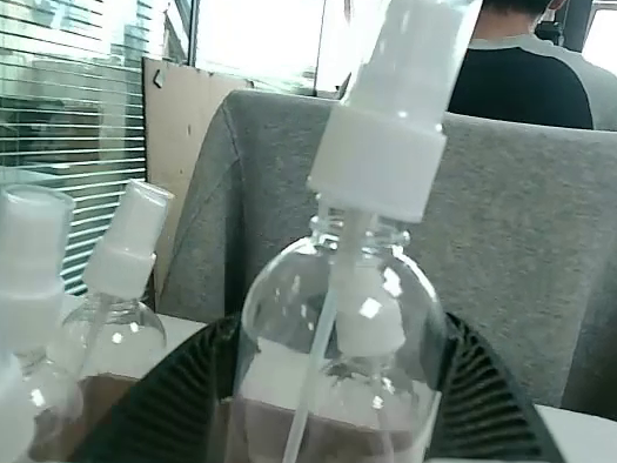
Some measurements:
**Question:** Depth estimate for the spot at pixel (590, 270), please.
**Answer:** Around 36.3 centimetres.

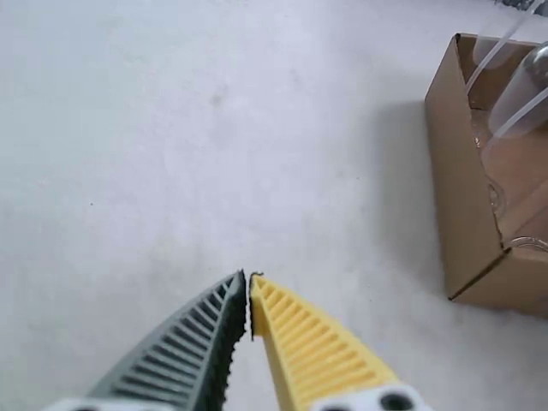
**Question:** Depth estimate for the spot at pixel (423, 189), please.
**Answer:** Around 23.6 centimetres.

